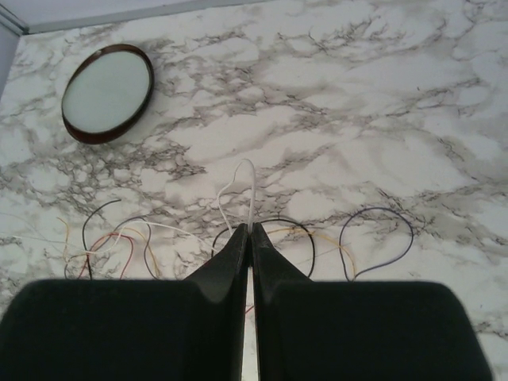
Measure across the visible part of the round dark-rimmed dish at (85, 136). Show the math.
Real size: about 20.2 cm
Edges: (74, 138), (141, 50)
Size in the image = sqrt((141 - 74)^2 + (138 - 50)^2) = 111 px
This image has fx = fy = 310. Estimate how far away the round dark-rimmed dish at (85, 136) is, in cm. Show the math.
Distance = focal length * real size / size in the image = 310 * 20.2 / 111 = 56.4 cm
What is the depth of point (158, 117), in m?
0.555
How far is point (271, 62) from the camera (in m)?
0.513
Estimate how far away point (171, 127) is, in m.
0.541
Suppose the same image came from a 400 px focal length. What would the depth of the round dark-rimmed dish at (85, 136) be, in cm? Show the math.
Distance = focal length * real size / size in the image = 400 * 20.2 / 111 = 72.8 cm
